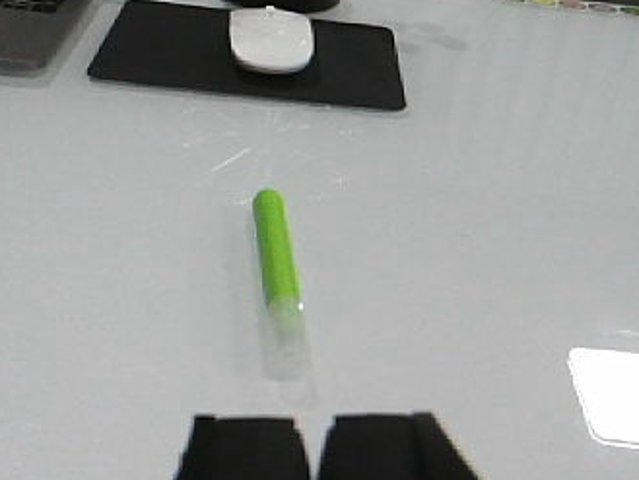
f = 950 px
Depth comparison of the spot at (296, 282) and the spot at (496, 238): the farther is the spot at (496, 238).
The depth of the green marker at (276, 263) is 43cm.
The camera depth at the spot at (138, 4) is 73cm.
Between the green marker at (276, 263) and the spot at (472, 173), the distance is 17cm.
Ranking the spot at (428, 298) and the spot at (472, 173) by depth, the farther comes out as the spot at (472, 173).
Taking depth into account, the spot at (556, 393) and the spot at (138, 4) are 48cm apart.
The real-world distance between the spot at (261, 88) and the spot at (428, 298) is approximately 24cm.
